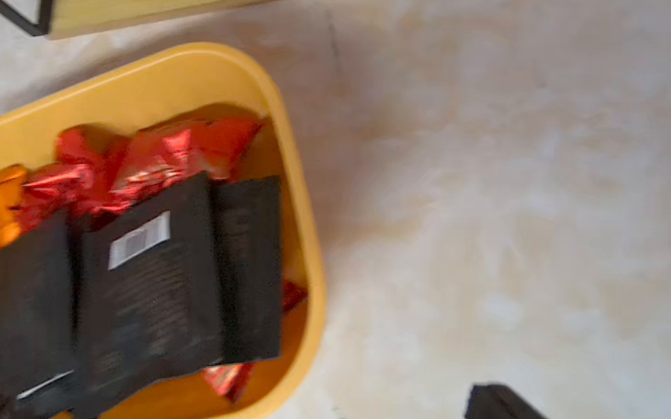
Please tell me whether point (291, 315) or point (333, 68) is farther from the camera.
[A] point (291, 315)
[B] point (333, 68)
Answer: B
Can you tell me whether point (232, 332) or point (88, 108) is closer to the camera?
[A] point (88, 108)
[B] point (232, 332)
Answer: B
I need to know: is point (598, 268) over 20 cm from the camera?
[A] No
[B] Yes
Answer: B
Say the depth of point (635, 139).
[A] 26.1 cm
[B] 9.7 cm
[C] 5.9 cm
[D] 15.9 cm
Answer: A
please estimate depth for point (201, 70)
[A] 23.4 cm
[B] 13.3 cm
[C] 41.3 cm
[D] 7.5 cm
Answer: A
